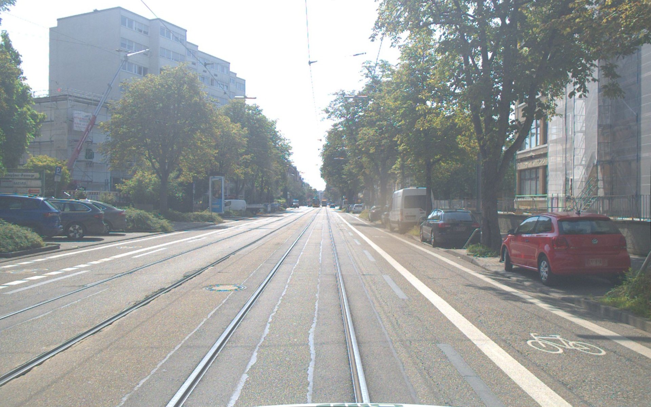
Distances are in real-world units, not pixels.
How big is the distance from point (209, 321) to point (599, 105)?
31.0m

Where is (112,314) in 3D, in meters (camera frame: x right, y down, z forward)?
(-2.96, 1.48, 7.43)

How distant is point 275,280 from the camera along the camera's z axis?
425 inches

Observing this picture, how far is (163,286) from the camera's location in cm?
996

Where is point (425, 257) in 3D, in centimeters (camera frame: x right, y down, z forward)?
(280, 162, 1629)

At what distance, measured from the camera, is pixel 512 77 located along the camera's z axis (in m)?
14.9

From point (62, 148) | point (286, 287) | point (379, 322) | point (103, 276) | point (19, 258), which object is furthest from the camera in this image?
point (62, 148)

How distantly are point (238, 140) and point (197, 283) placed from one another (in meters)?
47.3

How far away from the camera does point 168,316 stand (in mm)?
7265

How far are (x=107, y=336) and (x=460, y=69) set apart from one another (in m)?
12.3

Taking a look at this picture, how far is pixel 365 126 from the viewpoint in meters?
46.2

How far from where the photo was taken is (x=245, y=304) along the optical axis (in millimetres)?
8355

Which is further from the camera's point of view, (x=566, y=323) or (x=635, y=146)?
(x=635, y=146)

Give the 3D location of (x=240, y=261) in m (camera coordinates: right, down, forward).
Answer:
(-2.31, 1.50, 14.03)

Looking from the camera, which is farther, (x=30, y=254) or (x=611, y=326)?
(x=30, y=254)

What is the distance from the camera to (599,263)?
425 inches

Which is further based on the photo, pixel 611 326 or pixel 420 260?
pixel 420 260

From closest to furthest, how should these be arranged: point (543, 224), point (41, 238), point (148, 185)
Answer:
point (543, 224) → point (41, 238) → point (148, 185)

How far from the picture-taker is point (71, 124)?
57568mm

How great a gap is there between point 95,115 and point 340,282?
2254 inches

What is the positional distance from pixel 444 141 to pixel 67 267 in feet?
58.5

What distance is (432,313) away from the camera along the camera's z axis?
303 inches

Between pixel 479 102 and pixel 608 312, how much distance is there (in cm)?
934
